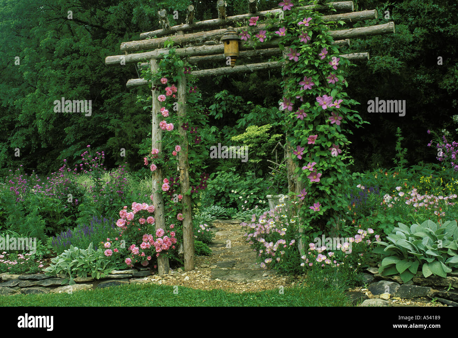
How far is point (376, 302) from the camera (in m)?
3.668
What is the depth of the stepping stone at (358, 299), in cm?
388.3
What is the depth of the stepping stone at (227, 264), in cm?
548.8
